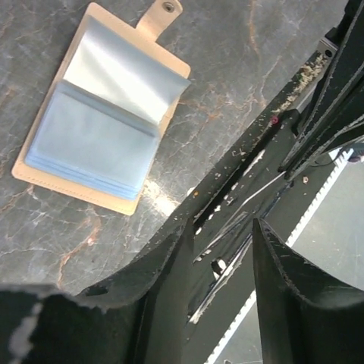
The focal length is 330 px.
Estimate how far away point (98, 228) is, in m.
0.295
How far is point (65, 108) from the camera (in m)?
0.260
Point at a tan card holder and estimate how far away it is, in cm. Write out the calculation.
Location: (101, 114)
Edge pixels: (57, 72), (169, 120)
Apparent size = sqrt((169 - 57)**2 + (120 - 72)**2) = 122 px
Real size ~ 10.2 cm
Depth = focal length * real size / apparent size = 330 * 10.2 / 122 = 27.6 cm
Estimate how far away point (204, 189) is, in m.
0.359
